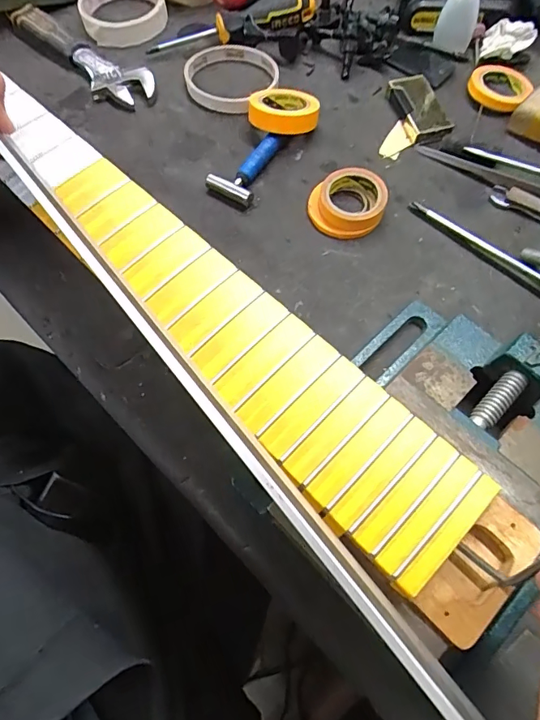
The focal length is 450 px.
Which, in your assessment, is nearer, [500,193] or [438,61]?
[500,193]

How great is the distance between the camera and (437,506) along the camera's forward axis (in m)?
0.213

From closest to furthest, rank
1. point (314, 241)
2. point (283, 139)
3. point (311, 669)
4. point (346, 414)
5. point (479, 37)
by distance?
point (346, 414) < point (314, 241) < point (283, 139) < point (479, 37) < point (311, 669)

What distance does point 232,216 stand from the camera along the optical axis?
1.201 feet

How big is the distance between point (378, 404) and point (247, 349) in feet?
0.243

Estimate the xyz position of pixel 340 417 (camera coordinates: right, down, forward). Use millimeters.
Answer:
(36, 29, 231)

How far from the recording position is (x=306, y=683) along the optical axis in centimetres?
58.0

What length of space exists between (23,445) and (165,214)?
1.090ft

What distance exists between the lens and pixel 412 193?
38.1 centimetres

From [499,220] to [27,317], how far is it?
1.219 ft

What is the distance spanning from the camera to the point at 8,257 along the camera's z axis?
1.165 feet

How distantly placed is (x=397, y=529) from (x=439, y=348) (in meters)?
0.126

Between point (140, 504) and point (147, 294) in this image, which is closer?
point (147, 294)

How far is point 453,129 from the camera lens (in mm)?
393

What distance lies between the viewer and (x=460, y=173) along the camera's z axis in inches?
15.11

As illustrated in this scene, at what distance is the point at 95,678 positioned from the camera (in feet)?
0.698

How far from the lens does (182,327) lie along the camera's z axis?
25.2 cm

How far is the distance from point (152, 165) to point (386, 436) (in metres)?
0.305

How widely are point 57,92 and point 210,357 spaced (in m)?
0.374

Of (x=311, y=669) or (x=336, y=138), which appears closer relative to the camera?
(x=336, y=138)

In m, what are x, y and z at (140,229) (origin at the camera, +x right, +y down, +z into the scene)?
(-0.079, -0.080, 0.279)

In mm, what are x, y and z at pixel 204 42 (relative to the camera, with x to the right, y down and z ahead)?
(-64, -310, 445)

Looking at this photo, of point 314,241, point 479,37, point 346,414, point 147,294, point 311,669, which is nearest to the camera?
point 346,414
